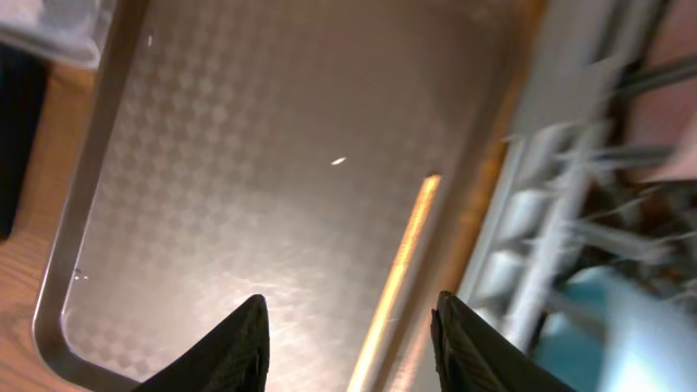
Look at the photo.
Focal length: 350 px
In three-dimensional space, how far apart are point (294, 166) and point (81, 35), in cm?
Approximately 19.3cm.

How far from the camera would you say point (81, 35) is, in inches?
Approximately 10.6in.

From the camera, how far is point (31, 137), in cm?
Approximately 28.9cm.

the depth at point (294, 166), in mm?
Approximately 280mm.

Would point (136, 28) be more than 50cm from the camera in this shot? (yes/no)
No.

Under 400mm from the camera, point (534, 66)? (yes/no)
Yes.

